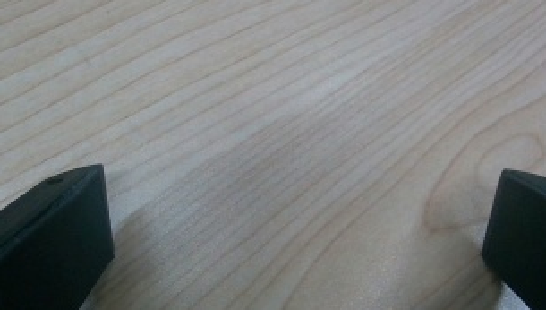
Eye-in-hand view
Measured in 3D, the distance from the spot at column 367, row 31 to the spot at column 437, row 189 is 0.058 meters.
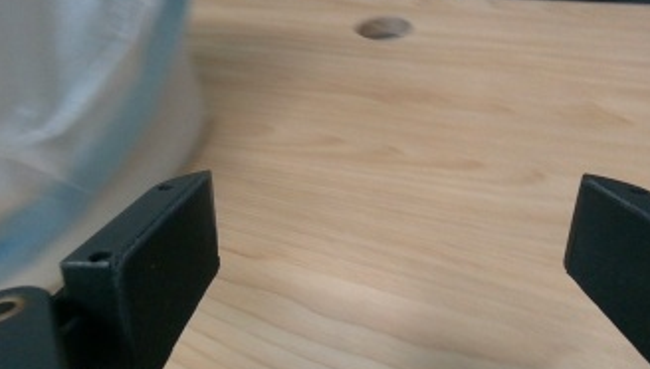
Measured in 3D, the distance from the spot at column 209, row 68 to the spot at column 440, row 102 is 0.201 meters.
